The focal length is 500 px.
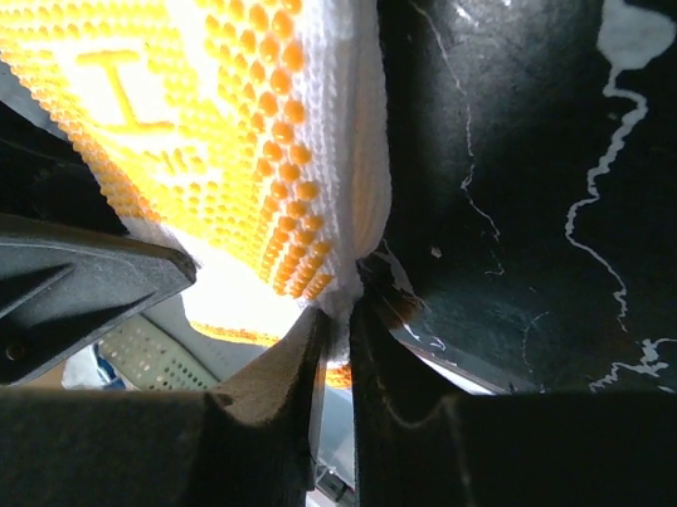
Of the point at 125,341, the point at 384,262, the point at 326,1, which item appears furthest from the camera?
the point at 125,341

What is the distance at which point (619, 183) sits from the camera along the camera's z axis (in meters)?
0.062

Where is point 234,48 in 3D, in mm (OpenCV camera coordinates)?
(-16, -33, 78)

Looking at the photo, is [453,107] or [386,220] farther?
[386,220]

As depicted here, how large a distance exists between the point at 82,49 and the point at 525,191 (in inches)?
3.52

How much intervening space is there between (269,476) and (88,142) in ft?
0.357

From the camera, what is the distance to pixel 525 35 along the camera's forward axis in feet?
0.183

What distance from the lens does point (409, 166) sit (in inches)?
3.45

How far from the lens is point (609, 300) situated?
0.262ft

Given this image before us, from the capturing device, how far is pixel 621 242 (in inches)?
2.73

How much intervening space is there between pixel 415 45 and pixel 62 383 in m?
0.906

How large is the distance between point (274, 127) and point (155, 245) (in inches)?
3.10

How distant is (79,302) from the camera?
16.2 cm

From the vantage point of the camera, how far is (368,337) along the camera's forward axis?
4.24 inches

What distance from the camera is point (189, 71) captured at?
0.289 feet

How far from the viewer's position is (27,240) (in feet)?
0.457

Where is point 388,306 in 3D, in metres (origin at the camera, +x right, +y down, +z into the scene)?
(0.014, 0.015, 0.142)

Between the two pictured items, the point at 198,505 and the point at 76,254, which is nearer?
the point at 198,505

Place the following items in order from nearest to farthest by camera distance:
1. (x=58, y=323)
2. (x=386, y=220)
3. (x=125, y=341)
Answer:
(x=386, y=220) → (x=58, y=323) → (x=125, y=341)

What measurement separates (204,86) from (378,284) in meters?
0.070

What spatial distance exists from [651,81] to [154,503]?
59mm

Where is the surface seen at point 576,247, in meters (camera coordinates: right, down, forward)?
(0.037, -0.001, 0.076)

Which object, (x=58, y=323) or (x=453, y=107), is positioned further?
(x=58, y=323)
